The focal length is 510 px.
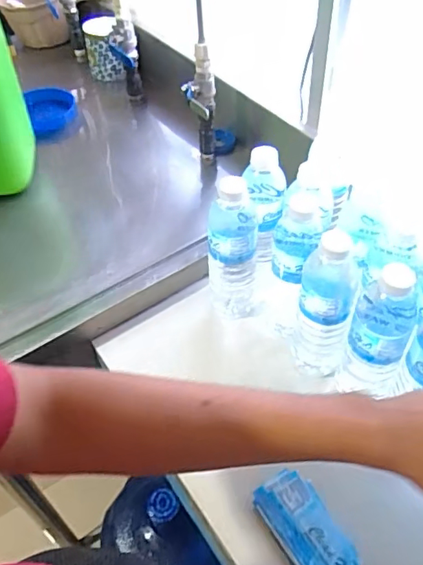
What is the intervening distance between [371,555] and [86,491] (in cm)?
94.8

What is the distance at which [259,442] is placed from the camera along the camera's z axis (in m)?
0.346

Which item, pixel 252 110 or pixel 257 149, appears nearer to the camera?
pixel 257 149

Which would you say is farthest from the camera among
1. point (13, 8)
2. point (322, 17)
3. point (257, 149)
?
point (13, 8)

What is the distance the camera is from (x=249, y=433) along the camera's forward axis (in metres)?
0.344

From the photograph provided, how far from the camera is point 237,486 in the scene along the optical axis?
21.33 inches

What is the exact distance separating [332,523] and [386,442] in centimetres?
23.8

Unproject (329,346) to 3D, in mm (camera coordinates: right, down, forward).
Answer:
(147, 79, 639)

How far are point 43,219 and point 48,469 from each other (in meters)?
0.540

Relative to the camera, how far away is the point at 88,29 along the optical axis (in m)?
0.998

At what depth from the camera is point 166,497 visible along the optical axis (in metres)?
0.900

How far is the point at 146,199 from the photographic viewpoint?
2.720 ft

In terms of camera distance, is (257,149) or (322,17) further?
(322,17)

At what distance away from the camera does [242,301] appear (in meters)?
0.693

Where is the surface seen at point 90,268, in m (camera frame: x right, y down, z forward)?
(-0.168, -0.021, 0.723)

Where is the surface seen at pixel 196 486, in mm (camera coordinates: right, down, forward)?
(-15, 208, 542)

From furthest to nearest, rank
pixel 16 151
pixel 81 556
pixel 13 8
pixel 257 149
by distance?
pixel 13 8, pixel 16 151, pixel 257 149, pixel 81 556

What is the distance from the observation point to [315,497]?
1.758 feet

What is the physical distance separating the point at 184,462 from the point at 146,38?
0.845m

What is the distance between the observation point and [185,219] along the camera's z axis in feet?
2.591

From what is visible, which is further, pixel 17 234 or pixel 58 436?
pixel 17 234

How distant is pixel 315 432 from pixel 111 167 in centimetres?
67.2

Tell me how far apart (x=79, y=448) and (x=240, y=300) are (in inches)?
14.73
